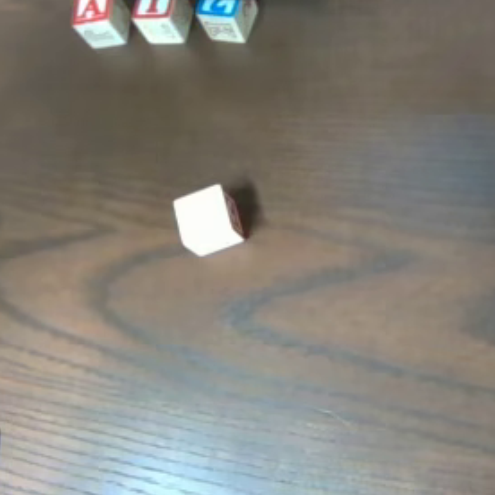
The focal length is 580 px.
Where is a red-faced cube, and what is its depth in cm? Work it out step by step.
Position in the image: (160, 13)
Endpoints: (133, 20), (191, 20)
Apparent size = 191 - 133 = 58 px
Real size ≈ 4.0 cm
Distance = focal length × real size / apparent size = 580 × 4.0 / 58 = 40.0 cm
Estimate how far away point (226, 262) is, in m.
0.359
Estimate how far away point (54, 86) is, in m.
0.444
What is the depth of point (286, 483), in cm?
30.9
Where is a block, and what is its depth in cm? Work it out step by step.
Position in the image: (208, 225)
Endpoints: (178, 231), (236, 211)
Apparent size = √((236 - 178)² + (231 - 211)²) = 61 px
Real size ≈ 3.6 cm
Distance = focal length × real size / apparent size = 580 × 3.6 / 61 = 34.2 cm
